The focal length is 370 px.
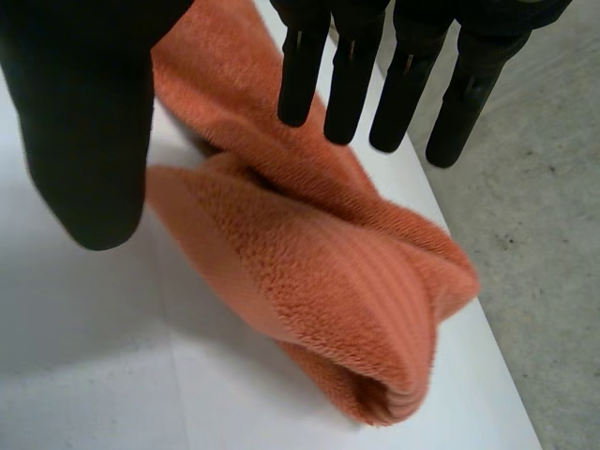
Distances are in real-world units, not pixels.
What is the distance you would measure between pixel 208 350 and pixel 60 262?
0.263ft

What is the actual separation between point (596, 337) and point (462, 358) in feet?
0.712

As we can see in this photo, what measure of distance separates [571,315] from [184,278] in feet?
1.789

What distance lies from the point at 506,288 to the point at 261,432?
0.498m

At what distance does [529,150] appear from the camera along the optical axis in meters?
0.549

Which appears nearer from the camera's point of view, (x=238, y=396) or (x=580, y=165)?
(x=238, y=396)

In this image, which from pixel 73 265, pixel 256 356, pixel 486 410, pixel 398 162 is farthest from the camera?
pixel 398 162

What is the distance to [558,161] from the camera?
0.525m

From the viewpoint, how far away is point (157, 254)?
188 millimetres

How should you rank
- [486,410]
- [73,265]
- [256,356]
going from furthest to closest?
[486,410] > [256,356] > [73,265]

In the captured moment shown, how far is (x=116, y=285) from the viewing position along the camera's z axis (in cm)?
16.6

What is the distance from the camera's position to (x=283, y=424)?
0.669 ft

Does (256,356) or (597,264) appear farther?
(597,264)

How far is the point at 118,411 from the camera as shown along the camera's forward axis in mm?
148

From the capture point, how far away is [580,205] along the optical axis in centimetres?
50.5

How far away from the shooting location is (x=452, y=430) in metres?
0.338

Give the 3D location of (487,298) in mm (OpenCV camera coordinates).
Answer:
(298, 120, 572)

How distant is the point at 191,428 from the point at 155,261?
0.080 meters

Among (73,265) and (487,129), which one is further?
(487,129)

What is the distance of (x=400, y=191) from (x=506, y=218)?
0.181 metres

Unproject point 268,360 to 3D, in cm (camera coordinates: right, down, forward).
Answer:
(-1.6, 8.0, 21.4)

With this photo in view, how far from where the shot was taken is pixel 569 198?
0.513 m

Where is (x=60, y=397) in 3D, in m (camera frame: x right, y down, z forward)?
(-0.087, 0.064, 0.134)
